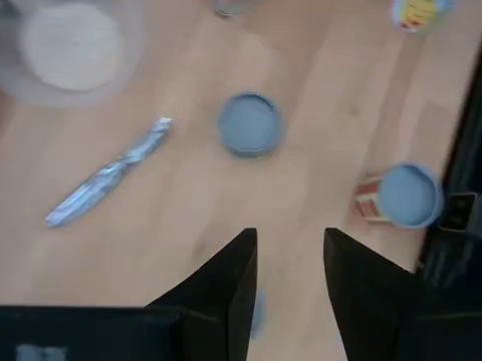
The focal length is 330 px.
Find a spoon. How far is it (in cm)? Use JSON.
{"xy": [111, 186], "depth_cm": 34.0}
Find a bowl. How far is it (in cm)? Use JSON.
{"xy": [70, 45], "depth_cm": 34.1}
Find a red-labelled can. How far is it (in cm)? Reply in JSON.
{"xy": [408, 194], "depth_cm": 32.0}
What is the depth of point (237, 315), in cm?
6.8
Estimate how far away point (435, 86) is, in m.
0.394
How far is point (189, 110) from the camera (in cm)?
36.0
